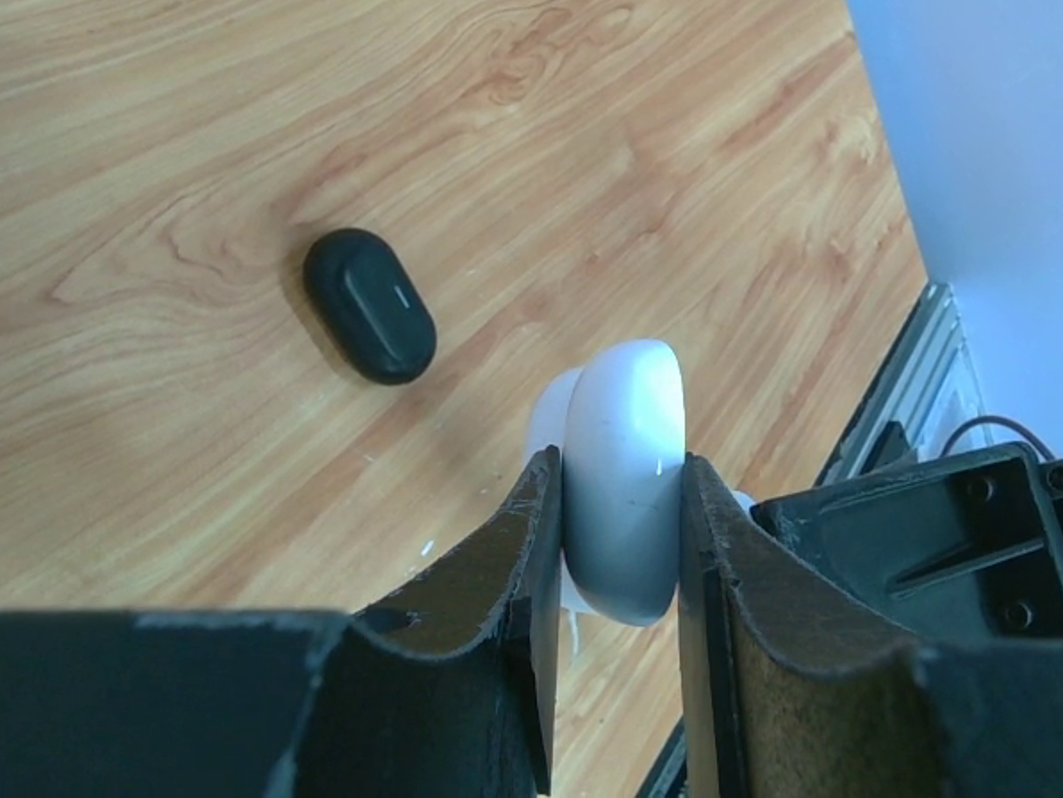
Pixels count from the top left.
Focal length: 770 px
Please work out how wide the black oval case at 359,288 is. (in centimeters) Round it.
4 cm
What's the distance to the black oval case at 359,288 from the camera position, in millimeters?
300 mm
